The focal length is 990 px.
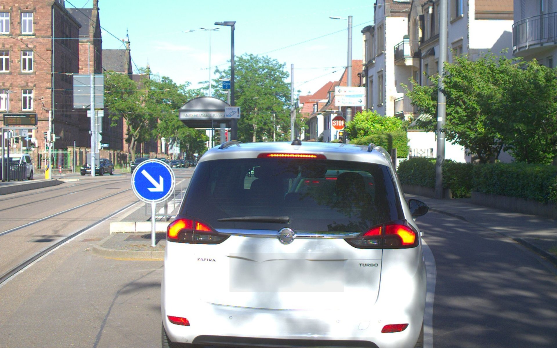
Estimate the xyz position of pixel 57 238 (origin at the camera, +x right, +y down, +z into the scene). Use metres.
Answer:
(-4.02, 1.25, 18.20)

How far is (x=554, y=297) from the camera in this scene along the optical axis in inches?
451

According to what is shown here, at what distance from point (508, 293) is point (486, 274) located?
184cm

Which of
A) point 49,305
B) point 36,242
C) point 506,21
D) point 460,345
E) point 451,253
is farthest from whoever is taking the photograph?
point 506,21

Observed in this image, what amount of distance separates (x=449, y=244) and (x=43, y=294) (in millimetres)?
9091

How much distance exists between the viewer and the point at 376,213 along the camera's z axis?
20.6 feet

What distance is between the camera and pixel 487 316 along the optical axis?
10.1m

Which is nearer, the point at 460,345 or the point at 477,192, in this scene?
the point at 460,345

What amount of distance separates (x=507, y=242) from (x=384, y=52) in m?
53.4

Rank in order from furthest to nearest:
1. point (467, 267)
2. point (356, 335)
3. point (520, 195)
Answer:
point (520, 195)
point (467, 267)
point (356, 335)

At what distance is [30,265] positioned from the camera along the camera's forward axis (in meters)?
14.1

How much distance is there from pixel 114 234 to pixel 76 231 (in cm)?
145

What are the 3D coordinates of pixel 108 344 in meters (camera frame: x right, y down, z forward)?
(-1.36, 1.40, 8.03)

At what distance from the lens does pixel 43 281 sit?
12143mm

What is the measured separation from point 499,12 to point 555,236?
105 feet

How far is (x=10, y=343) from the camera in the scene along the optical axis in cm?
812

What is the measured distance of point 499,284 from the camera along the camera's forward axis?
12.5 meters

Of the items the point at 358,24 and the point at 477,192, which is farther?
the point at 358,24

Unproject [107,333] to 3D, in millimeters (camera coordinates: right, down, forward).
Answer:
(-1460, 1400, 8584)

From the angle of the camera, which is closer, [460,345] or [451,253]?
[460,345]

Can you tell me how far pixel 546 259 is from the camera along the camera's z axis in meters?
15.8

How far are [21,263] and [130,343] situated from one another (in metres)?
6.63

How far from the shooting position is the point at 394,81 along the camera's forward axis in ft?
221
